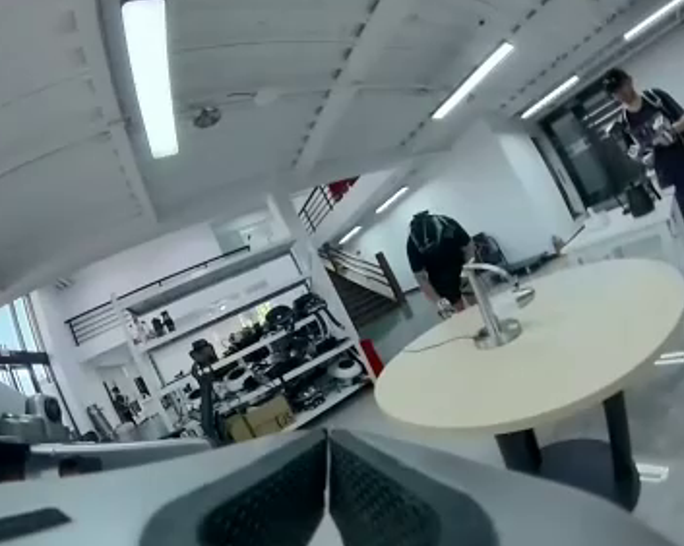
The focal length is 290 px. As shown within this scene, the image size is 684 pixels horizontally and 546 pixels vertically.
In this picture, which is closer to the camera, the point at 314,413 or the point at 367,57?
the point at 367,57

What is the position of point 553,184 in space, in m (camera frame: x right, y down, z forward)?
(4.177, -1.774, 4.983)

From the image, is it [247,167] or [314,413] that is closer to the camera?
[314,413]

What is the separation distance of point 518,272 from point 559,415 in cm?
509.2

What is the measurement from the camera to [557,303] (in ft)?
2.80

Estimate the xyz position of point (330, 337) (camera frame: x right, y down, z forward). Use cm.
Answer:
(-12.4, 70.5, 309.9)

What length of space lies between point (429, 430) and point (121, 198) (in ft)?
10.83

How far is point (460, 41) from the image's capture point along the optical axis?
2634mm

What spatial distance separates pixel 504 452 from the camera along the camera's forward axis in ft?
2.35

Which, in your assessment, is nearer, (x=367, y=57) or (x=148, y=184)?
(x=367, y=57)

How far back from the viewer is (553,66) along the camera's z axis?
12.664ft

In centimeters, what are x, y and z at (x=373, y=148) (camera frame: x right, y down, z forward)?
(50.3, -201.1, 449.3)

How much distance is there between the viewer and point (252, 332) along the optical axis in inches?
106.78

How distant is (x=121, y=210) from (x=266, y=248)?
1672 mm

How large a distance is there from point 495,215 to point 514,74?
248.3 cm

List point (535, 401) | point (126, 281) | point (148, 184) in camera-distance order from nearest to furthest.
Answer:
point (535, 401) < point (148, 184) < point (126, 281)

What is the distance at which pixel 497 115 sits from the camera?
4.86 m

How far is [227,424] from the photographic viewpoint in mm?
2331

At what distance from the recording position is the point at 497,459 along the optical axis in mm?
1233

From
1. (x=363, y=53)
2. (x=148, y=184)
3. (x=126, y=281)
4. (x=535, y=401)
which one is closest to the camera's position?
(x=535, y=401)

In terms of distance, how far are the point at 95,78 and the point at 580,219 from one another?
24.022 ft

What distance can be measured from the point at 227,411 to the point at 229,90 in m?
2.80

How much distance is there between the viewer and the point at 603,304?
2.121ft
